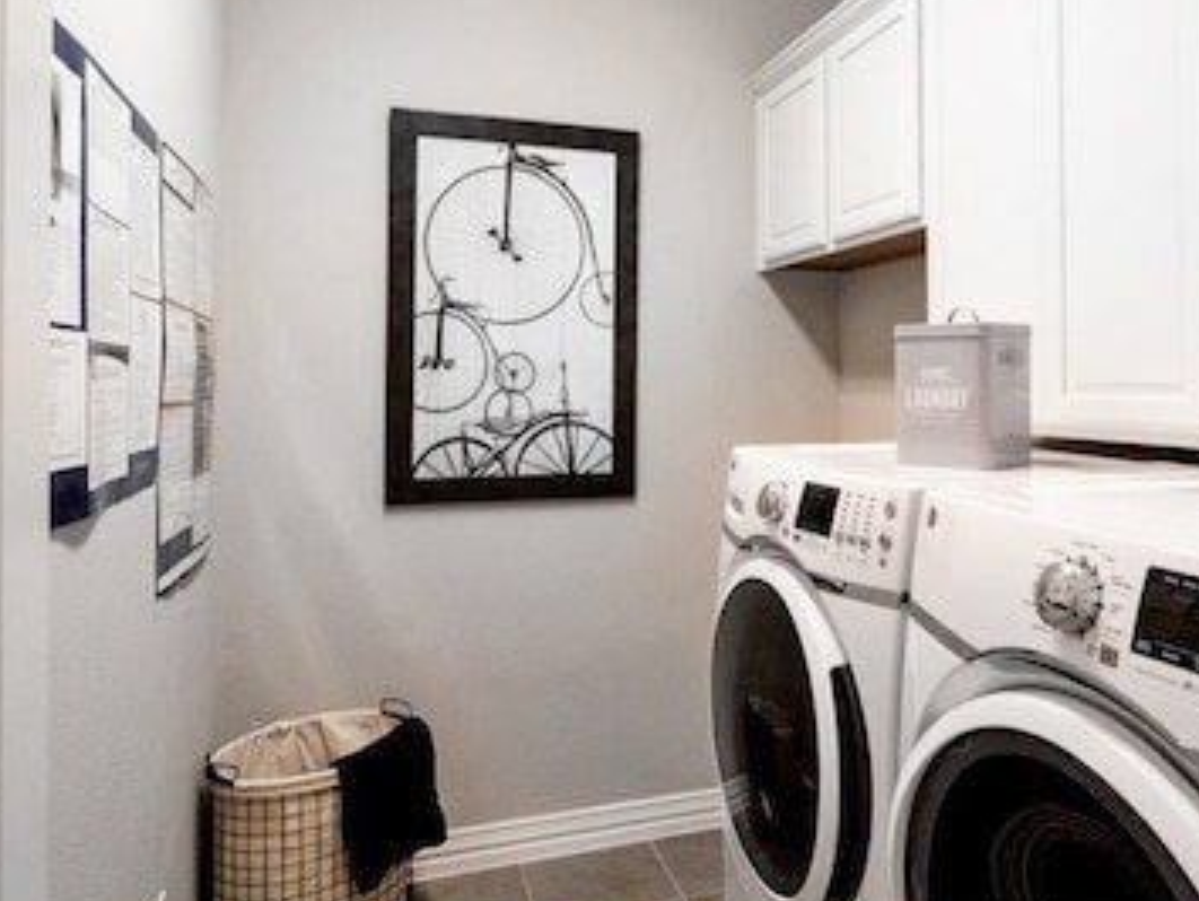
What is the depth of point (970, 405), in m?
1.60
